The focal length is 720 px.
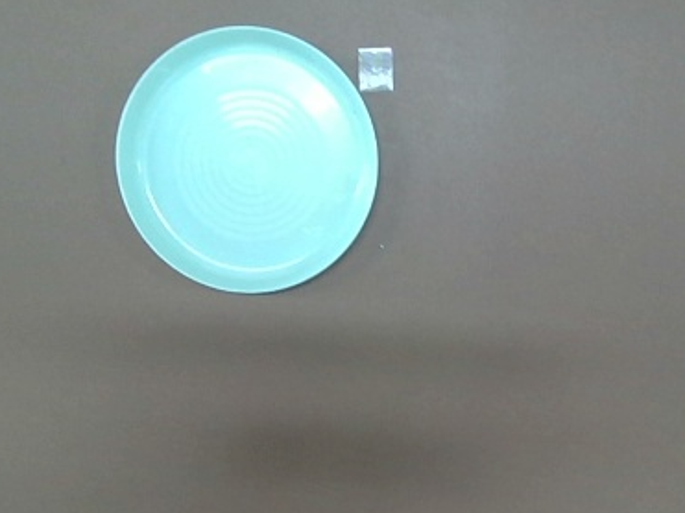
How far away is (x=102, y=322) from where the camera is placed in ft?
1.786

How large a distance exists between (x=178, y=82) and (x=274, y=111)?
0.230 feet

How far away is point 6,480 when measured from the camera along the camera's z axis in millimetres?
559

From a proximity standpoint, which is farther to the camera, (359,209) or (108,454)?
(108,454)

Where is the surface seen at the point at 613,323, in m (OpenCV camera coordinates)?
(0.206, 0.051, 0.532)

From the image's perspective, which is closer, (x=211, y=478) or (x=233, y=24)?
(x=233, y=24)

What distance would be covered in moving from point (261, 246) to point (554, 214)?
0.217 meters

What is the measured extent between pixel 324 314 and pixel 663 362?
0.263 metres

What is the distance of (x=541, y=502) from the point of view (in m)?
0.547

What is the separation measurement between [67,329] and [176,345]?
0.273ft

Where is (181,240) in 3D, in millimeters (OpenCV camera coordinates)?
(-117, -11, 533)

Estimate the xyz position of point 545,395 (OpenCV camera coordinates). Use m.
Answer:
(0.157, 0.107, 0.539)

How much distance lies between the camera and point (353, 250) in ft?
1.748

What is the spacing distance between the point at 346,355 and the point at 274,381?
0.193 feet

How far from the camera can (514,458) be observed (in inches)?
21.43

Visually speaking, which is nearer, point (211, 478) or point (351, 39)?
point (351, 39)

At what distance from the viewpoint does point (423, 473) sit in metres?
0.548

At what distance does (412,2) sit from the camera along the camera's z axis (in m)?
0.514

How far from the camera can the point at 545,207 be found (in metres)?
0.525

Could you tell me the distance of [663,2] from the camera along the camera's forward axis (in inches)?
19.99

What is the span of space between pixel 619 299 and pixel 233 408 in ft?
1.001
